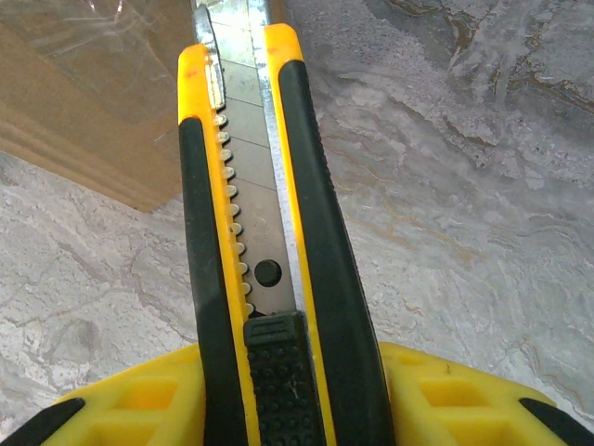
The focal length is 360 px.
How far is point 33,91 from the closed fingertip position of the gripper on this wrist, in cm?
12.9

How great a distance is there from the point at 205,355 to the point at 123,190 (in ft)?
0.560

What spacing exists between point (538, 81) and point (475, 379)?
26.3 centimetres

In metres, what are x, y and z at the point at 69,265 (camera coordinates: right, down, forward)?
(-0.160, 0.029, 0.251)

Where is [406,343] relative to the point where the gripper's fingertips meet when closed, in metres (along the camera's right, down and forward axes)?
(0.066, 0.040, 0.133)

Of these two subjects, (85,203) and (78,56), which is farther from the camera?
(85,203)

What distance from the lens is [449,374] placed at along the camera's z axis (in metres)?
0.072

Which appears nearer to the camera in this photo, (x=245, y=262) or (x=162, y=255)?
(x=245, y=262)

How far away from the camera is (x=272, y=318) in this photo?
70mm

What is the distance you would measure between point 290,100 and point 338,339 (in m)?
0.049

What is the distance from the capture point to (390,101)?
258mm

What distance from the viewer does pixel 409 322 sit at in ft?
0.749

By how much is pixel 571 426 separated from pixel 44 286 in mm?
293

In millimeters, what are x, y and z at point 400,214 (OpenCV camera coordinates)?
(68, -6, 242)

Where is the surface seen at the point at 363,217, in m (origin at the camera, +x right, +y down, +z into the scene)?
(0.044, -0.004, 0.244)

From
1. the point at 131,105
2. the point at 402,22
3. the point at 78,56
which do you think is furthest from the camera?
the point at 402,22

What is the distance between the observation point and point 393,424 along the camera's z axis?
0.069 m

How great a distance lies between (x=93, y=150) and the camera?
0.168 m

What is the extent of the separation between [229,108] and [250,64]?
11 mm

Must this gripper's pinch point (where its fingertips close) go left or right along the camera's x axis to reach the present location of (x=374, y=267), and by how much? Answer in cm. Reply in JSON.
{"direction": "right", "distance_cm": 4.9}

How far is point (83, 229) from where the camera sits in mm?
256

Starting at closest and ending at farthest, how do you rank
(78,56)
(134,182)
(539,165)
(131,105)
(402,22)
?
(78,56) < (131,105) < (134,182) < (539,165) < (402,22)

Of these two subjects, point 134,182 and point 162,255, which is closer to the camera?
point 134,182

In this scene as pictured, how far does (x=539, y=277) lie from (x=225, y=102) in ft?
0.765

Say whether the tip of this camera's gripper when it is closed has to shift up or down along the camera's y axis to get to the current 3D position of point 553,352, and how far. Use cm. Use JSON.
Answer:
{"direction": "down", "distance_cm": 4.3}

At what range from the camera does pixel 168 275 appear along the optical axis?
245mm

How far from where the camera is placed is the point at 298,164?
73mm
